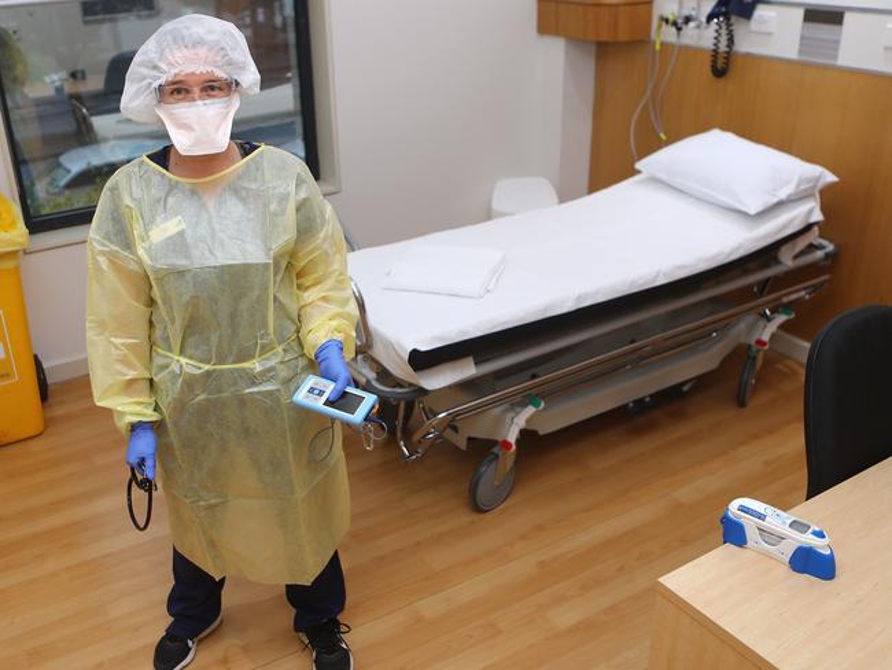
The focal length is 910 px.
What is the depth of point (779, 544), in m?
1.494
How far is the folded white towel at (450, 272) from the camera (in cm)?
271.1
